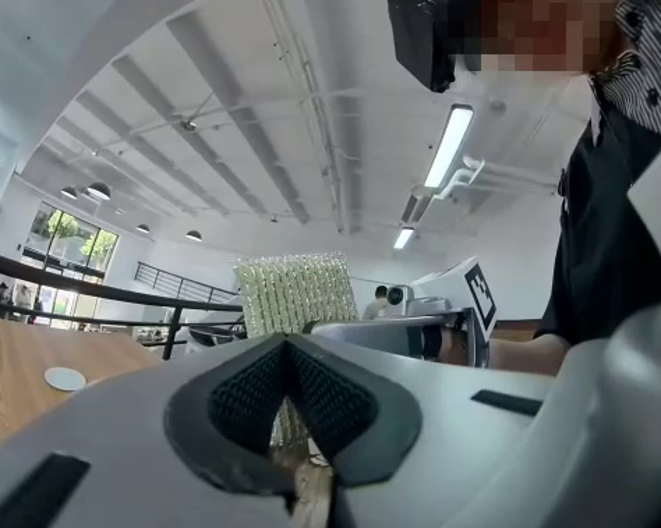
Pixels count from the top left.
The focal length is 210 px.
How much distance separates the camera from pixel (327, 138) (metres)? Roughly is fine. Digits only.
2.39
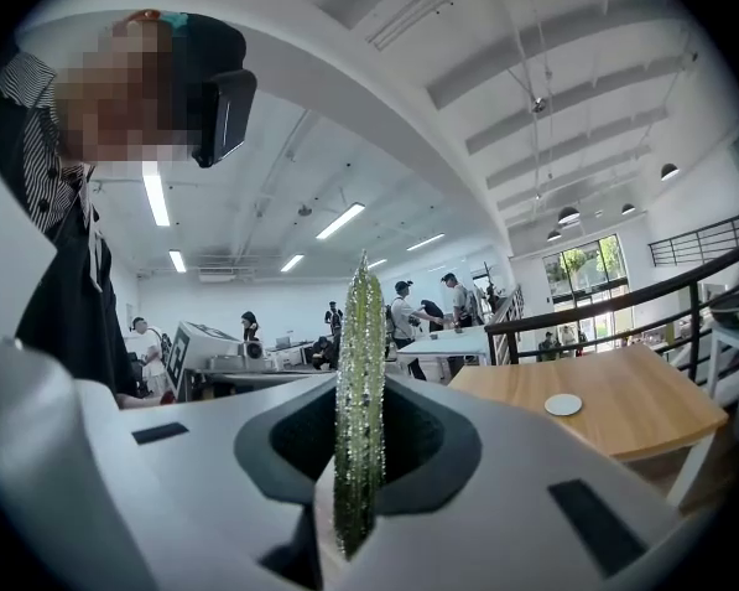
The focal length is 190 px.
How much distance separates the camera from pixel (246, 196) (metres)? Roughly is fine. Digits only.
2.37
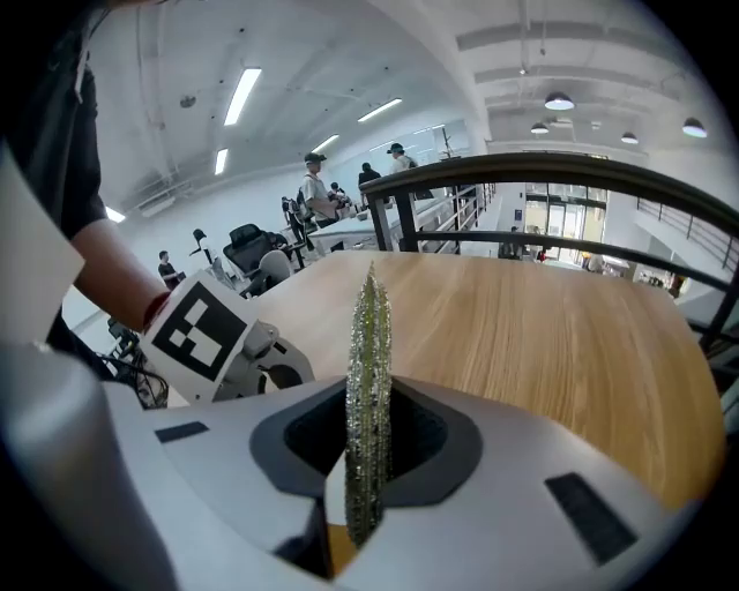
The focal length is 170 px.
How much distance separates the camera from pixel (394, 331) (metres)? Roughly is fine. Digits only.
0.32
